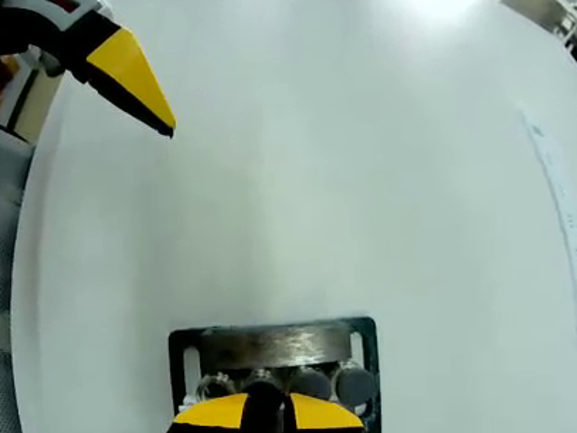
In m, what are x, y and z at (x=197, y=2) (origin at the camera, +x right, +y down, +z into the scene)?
(-0.110, -0.293, 0.318)

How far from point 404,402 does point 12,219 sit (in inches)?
14.99

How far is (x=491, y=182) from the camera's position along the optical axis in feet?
0.82

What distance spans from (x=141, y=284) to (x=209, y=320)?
5.6 cm

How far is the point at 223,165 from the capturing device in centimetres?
22.7

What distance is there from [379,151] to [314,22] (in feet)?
0.64

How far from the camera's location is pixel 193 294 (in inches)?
7.51

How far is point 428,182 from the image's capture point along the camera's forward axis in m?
0.24

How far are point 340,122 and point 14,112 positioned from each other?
2.00 metres

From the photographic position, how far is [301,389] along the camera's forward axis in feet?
0.38

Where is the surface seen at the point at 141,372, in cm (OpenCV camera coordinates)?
(-9.9, 10.5, 16.7)

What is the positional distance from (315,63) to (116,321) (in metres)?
0.29

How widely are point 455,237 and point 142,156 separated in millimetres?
267

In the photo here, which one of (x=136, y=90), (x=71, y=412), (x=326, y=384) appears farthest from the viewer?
(x=71, y=412)

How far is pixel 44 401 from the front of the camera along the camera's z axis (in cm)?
14.5

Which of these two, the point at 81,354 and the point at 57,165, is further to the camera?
the point at 57,165

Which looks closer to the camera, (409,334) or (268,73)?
(409,334)

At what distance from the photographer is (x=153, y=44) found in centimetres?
28.0

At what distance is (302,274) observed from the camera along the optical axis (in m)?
0.20

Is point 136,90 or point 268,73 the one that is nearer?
point 136,90

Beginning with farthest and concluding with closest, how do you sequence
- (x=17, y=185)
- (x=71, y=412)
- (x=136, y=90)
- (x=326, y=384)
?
(x=17, y=185), (x=71, y=412), (x=326, y=384), (x=136, y=90)

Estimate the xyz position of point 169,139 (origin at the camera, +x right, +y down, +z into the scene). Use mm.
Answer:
(-97, -66, 233)

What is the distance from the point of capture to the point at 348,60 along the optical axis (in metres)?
0.29
